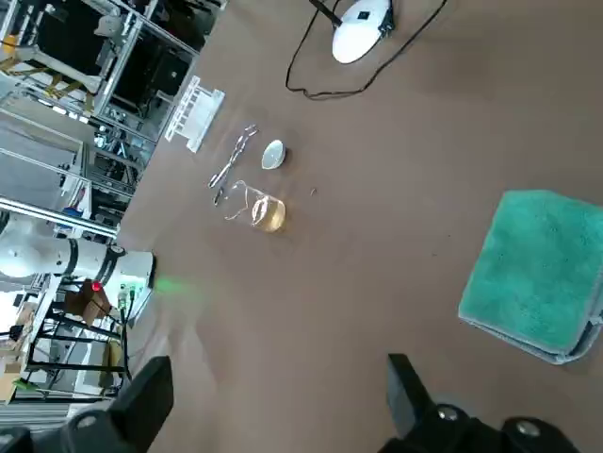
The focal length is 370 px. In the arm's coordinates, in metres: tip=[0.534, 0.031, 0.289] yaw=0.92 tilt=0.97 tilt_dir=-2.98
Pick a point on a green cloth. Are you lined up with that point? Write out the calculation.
Green cloth: at (530, 290)
Going straight down, the gripper lands at: (530, 388)
Gap right in the image ≈ 0.028 m
Gap up in the image ≈ 0.082 m
Image right, in the arm's axes = (cos(yaw), sin(yaw)) = (cos(0.92), sin(0.92)) = (0.606, 0.796)
Image up, in the arm's axes = (-sin(yaw), cos(yaw)) = (-0.796, 0.606)
Move = gap right * image right + gap up * image up = 0.028 * (0.606, 0.796) + 0.082 * (-0.796, 0.606) = (-0.048, 0.072) m
New position = tip + move = (0.534, 0.031) + (-0.048, 0.072) = (0.486, 0.103) m
Length of the move = sqrt((-0.048)^2 + 0.072^2) = 0.087 m
Lined up (within 0.02 m)? 0.087 >= 0.02, so no
